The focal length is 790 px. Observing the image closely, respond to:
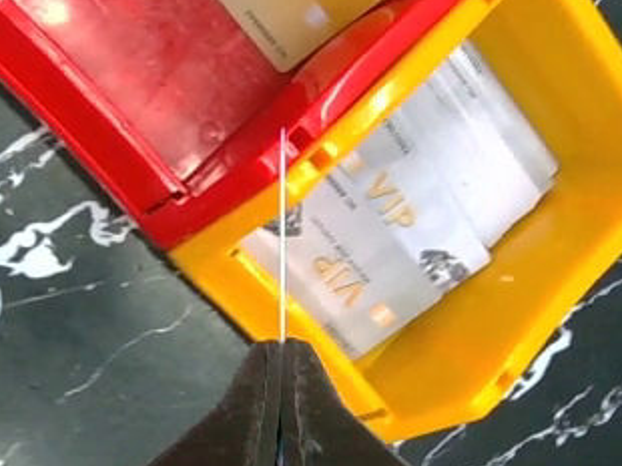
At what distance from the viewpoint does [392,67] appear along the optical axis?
0.279m

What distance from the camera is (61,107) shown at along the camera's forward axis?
278 mm

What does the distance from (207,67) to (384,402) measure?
15.8cm

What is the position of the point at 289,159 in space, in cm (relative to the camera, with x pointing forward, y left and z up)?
(26.6, 0.7, 2.4)

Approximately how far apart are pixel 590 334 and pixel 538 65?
15.2 centimetres

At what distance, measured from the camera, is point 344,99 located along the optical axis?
0.893 feet

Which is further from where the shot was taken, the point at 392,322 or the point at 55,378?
the point at 392,322

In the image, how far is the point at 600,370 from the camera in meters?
0.413

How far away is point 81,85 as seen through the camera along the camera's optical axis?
273mm

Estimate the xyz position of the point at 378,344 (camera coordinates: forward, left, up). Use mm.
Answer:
(355, -30, -50)

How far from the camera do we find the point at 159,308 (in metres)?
0.333

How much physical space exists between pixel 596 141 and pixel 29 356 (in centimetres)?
25.6

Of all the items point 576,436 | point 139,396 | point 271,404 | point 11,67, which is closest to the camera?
point 271,404

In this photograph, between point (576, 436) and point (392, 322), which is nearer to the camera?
point (392, 322)

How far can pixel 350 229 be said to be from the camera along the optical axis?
0.335m

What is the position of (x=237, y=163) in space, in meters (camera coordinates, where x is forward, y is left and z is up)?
(0.282, 0.026, 0.025)

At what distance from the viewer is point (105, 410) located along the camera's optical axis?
1.076ft

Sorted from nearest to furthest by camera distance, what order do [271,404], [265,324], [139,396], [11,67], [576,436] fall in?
1. [271,404]
2. [11,67]
3. [265,324]
4. [139,396]
5. [576,436]

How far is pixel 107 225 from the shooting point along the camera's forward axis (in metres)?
0.324

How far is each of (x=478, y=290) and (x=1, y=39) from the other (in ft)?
0.703

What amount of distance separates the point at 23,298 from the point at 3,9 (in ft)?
0.376

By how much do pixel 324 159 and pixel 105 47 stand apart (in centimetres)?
11.1

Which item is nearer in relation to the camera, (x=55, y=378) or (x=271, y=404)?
(x=271, y=404)
